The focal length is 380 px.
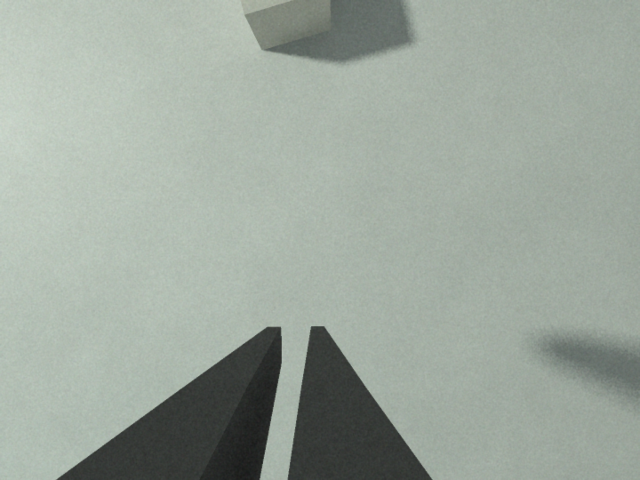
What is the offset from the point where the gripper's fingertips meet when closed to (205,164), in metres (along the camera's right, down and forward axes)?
(-0.073, -0.092, 0.129)

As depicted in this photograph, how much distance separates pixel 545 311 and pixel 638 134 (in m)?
0.134

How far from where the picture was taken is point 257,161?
0.869 feet

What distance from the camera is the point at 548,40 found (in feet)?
0.815

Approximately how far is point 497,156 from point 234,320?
0.220 metres

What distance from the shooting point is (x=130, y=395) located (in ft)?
0.943

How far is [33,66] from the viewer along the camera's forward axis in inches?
10.44

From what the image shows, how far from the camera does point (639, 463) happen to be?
275mm

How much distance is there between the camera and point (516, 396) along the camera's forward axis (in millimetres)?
274

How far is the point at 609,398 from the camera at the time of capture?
271 mm

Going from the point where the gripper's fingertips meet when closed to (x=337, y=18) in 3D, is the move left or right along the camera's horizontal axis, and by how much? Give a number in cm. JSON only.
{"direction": "right", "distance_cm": 2.0}

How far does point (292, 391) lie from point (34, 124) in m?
0.270

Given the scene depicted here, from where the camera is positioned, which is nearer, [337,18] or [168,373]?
[337,18]

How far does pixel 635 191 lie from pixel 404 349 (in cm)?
19.2

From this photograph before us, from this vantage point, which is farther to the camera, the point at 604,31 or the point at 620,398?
the point at 620,398

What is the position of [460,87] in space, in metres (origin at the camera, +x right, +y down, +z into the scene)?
(0.095, -0.103, 0.254)

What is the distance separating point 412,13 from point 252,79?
11.6 centimetres

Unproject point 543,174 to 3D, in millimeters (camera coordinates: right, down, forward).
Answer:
(153, -45, 257)

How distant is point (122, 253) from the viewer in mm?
276

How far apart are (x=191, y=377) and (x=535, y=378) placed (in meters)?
0.254

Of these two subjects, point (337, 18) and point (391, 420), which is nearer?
point (337, 18)

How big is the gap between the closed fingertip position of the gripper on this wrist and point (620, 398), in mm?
273

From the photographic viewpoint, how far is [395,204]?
0.264 m

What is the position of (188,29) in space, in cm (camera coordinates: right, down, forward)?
(-9.1, -14.4, 25.8)

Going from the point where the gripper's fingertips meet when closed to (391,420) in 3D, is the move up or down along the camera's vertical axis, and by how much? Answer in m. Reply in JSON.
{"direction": "down", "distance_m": 0.096}
